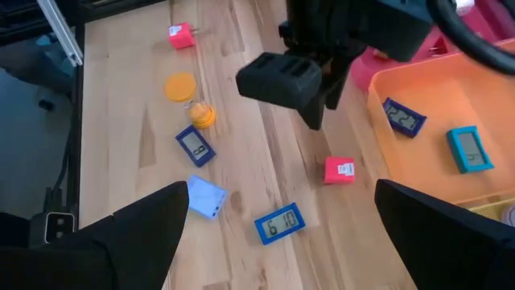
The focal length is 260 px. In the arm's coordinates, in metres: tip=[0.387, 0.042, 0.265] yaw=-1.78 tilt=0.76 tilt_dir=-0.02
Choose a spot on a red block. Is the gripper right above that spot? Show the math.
Red block: at (339, 165)
Spot straight below the gripper: (305, 231)
Gap right in the picture ≈ 0.050 m
Gap up in the picture ≈ 0.082 m
Picture right, in the arm's axes = (cos(yaw), sin(yaw)) = (cos(-1.78), sin(-1.78)) = (-0.208, -0.978)
Picture up, in the arm's axes = (-sin(yaw), cos(yaw)) = (0.978, -0.208)
Move = gap right · picture right + gap up · picture up = 0.050 · (-0.208, -0.978) + 0.082 · (0.978, -0.208) = (0.070, -0.066) m
Target = tip + move = (0.387, 0.042) + (0.070, -0.066) = (0.457, -0.024) m
Distance to move = √(0.070² + (-0.066)²) = 0.096 m
Lined up (within 0.02 m)? 0.096 ≥ 0.02, so no
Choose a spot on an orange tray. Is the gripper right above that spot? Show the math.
Orange tray: at (455, 92)
Spot straight below the gripper: (305, 231)
Gap right in the picture ≈ 0.239 m
Gap up in the picture ≈ 0.200 m
Picture right, in the arm's axes = (cos(yaw), sin(yaw)) = (cos(-1.78), sin(-1.78)) = (-0.208, -0.978)
Picture up, in the arm's axes = (-sin(yaw), cos(yaw)) = (0.978, -0.208)
Move = gap right · picture right + gap up · picture up = 0.239 · (-0.208, -0.978) + 0.200 · (0.978, -0.208) = (0.146, -0.275) m
Target = tip + move = (0.387, 0.042) + (0.146, -0.275) = (0.533, -0.233) m
Distance to move = √(0.146² + (-0.275)²) = 0.311 m
Lined up (within 0.02 m)? 0.311 ≥ 0.02, so no
